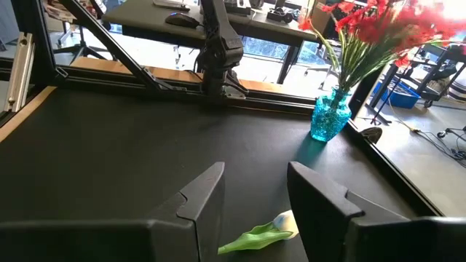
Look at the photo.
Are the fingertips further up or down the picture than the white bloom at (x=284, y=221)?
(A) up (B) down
A
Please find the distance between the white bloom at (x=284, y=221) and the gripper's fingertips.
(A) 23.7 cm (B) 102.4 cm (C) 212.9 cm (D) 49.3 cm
A
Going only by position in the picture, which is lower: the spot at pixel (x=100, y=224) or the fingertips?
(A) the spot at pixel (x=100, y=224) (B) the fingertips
A
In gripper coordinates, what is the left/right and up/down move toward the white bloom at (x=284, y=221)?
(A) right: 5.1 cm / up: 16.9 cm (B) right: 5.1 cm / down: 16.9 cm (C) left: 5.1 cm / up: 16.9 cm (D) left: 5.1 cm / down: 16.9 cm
B
